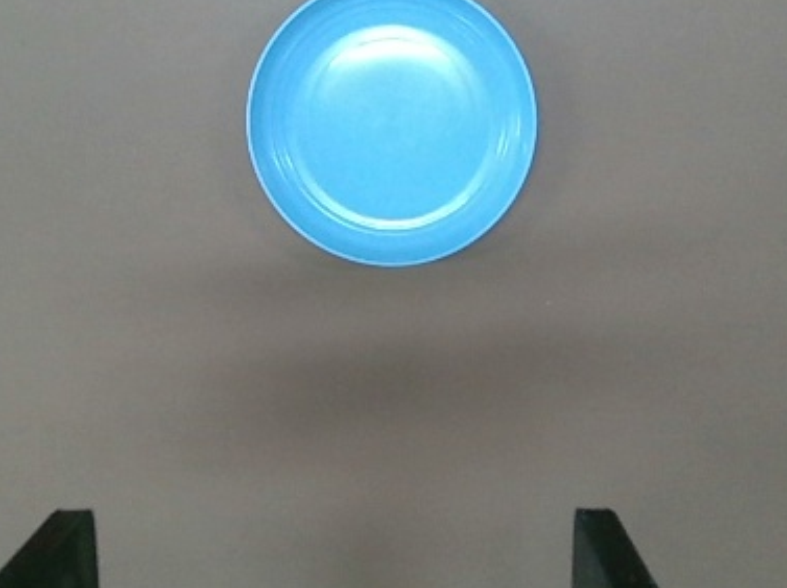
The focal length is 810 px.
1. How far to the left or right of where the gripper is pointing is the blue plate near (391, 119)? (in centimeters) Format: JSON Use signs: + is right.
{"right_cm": 1.2}
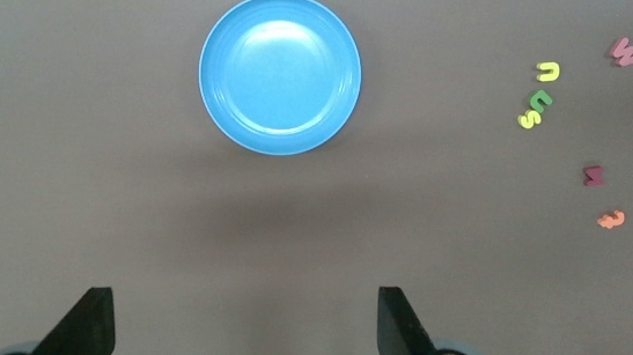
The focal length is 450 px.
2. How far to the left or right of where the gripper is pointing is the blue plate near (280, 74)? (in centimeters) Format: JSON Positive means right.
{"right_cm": 1.6}
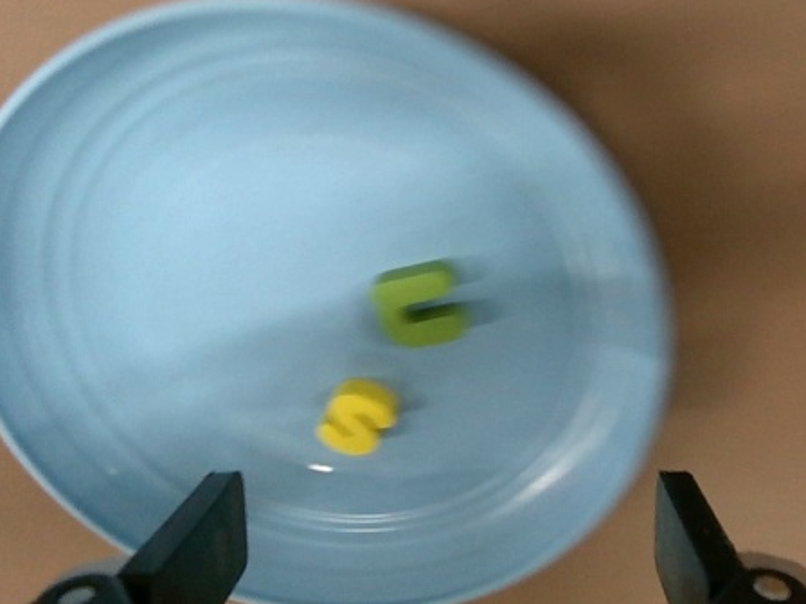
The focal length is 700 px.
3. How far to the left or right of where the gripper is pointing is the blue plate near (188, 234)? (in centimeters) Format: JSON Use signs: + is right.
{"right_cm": -7.9}
